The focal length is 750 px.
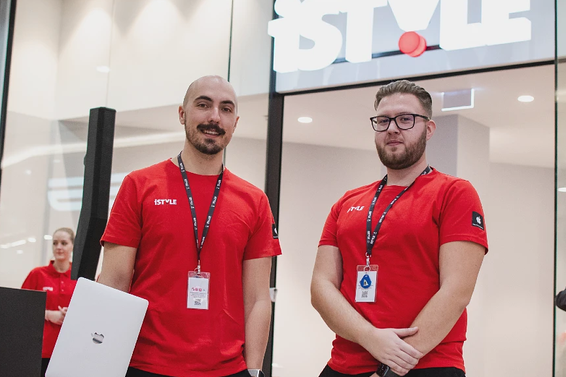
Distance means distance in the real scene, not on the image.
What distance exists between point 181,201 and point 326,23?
3.44m

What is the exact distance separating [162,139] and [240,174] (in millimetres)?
634

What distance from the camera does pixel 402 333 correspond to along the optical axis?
2.03 meters

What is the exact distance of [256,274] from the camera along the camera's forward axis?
7.86ft

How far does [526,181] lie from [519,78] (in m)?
3.56

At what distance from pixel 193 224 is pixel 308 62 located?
3386 millimetres

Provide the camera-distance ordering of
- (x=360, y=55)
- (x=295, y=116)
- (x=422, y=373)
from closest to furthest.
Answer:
(x=422, y=373), (x=360, y=55), (x=295, y=116)

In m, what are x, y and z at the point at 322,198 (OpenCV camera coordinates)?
(0.43, 0.11, 8.26)

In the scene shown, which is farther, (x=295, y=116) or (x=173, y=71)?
(x=295, y=116)

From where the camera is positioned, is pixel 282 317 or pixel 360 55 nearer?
pixel 360 55

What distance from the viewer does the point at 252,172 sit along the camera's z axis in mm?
5543

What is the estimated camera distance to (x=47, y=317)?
5.09 meters

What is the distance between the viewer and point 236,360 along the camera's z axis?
2249mm

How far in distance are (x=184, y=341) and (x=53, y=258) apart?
412 centimetres

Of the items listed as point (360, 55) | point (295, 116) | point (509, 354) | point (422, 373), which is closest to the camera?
point (422, 373)

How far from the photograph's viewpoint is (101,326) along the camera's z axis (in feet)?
6.88

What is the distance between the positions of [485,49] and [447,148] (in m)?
1.95

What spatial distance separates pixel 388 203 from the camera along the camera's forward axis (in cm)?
224

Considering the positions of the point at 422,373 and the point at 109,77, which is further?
the point at 109,77

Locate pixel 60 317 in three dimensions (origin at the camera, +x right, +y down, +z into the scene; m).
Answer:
(-1.48, 0.86, 5.03)

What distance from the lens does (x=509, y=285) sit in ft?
27.7

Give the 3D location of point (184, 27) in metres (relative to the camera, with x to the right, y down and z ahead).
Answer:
(-0.76, -1.24, 5.82)

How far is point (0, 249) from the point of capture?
6.43 m
